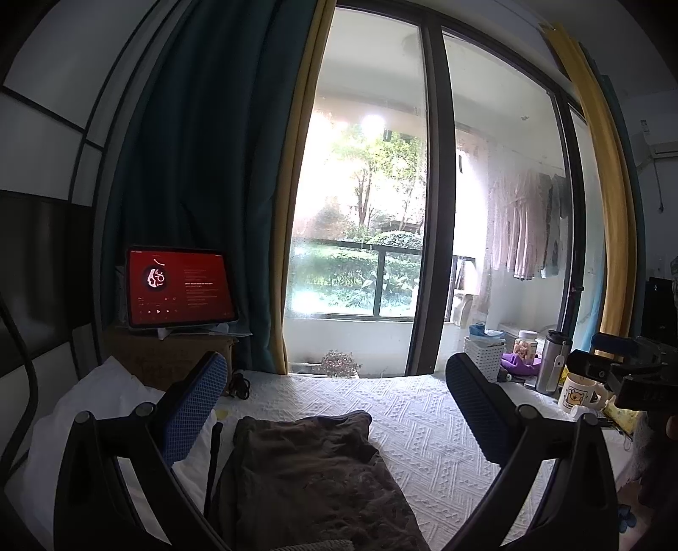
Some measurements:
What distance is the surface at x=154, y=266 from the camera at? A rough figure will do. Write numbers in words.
Forty-three centimetres
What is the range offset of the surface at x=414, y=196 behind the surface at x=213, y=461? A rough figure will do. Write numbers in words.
Forty-five centimetres
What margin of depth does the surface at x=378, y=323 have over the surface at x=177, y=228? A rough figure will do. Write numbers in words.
Twenty-five centimetres
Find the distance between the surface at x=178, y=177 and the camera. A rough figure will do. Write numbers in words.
Fifty centimetres
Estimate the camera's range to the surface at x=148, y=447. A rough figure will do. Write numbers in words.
Five centimetres
